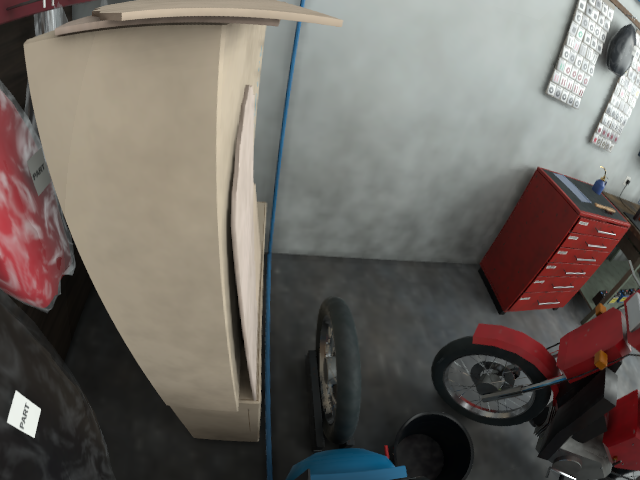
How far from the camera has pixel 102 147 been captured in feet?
0.829

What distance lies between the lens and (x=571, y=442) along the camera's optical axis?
91.4 centimetres

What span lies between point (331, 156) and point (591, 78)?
1.631m

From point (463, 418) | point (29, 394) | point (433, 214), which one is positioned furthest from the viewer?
point (433, 214)

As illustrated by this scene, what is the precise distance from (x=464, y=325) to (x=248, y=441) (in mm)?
1383

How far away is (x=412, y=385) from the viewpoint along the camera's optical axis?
1470 millimetres

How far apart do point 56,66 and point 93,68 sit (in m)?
0.042

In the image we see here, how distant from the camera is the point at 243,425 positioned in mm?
957

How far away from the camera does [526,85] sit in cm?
131.7

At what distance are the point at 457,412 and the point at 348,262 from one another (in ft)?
3.629

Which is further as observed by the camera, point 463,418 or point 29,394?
point 463,418

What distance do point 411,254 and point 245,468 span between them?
5.277ft

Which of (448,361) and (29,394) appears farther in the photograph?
(448,361)

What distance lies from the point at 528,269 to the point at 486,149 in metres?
0.756

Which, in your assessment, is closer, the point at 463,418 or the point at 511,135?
the point at 463,418

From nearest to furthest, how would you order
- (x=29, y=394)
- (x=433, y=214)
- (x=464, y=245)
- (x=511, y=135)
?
(x=29, y=394)
(x=511, y=135)
(x=433, y=214)
(x=464, y=245)

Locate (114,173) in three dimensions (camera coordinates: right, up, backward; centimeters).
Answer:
(-20.3, 6.6, -27.3)

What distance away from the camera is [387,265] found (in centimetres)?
208.0

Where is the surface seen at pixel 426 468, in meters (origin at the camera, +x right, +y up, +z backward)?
(0.474, -1.018, -1.148)

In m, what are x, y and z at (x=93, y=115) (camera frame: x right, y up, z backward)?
(-0.205, 0.112, -0.230)

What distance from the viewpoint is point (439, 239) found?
2032mm

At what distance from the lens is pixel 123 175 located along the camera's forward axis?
27.7 cm

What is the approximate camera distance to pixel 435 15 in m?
1.100
